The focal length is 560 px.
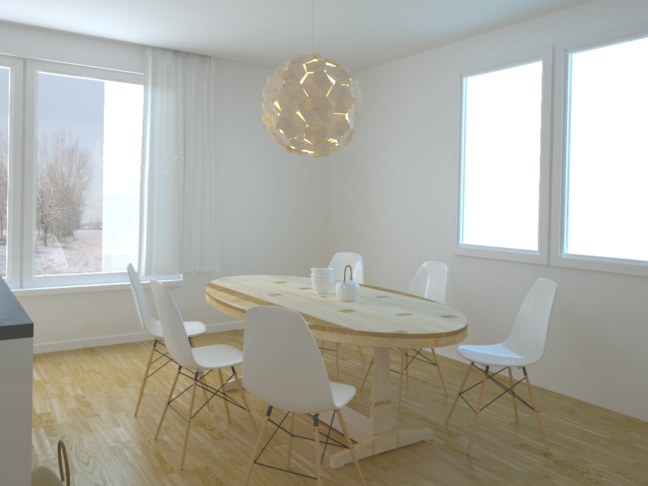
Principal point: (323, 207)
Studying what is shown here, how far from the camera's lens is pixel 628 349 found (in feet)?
11.7

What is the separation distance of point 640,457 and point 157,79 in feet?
15.2

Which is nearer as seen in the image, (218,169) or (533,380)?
(533,380)

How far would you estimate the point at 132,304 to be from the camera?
513 centimetres

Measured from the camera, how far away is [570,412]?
3.59 meters

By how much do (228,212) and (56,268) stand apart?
1.64 metres

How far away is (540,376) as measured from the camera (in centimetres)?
408

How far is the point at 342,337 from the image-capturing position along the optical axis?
261cm

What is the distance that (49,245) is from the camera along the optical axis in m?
4.82

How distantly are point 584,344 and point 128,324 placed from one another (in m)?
3.79

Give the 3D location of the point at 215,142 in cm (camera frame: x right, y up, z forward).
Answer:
(-106, 64, 548)

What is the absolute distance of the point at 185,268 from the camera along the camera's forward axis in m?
5.31

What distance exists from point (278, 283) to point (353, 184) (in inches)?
86.4

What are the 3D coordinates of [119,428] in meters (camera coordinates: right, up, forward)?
(-1.17, -1.26, 3.19)

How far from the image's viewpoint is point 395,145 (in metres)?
5.41

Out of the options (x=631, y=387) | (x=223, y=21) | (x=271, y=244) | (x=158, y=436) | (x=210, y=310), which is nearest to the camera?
(x=158, y=436)

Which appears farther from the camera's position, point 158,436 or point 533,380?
point 533,380

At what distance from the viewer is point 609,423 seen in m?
3.41

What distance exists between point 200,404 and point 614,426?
2.55 meters

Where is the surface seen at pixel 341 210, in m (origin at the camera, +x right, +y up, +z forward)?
(0.19, -0.03, 6.14)

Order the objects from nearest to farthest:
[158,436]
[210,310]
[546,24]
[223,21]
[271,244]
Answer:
[158,436] → [546,24] → [223,21] → [210,310] → [271,244]

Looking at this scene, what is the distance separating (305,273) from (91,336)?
2258 mm

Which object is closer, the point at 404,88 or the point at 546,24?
the point at 546,24
